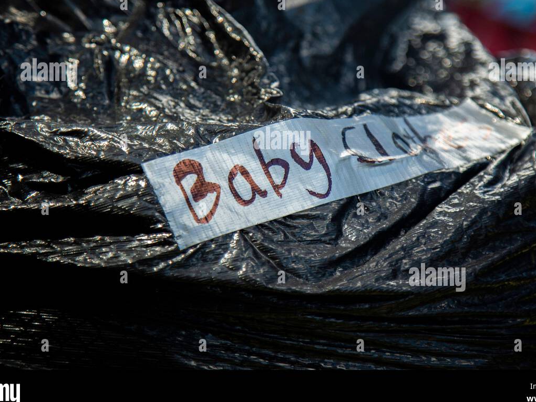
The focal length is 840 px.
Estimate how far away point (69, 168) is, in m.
0.437
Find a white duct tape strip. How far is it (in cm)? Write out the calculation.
Location: (314, 165)
Edge pixels: (158, 198), (525, 127)
Apparent span = √((525 − 158)² + (198 − 127)²) = 374 px
True span ≈ 20.0 cm
Distance from the camera = focal length × true span ÷ apparent span = 840 × 20.0 ÷ 374 = 44.9 cm
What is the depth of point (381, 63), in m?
0.583
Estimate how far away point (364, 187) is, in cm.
45.6
